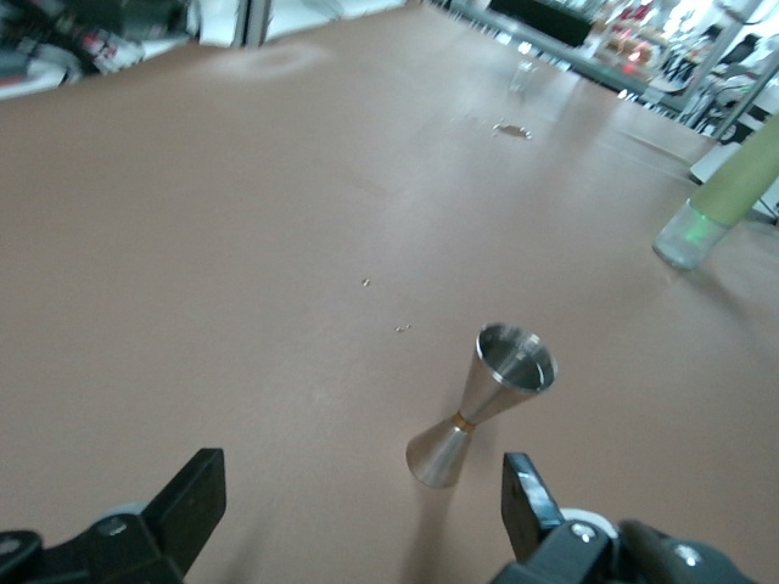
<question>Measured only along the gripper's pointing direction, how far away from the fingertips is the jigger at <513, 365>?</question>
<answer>Looks like 11.2 centimetres.</answer>
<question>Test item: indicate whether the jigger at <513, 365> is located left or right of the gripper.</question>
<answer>I'd say right.</answer>
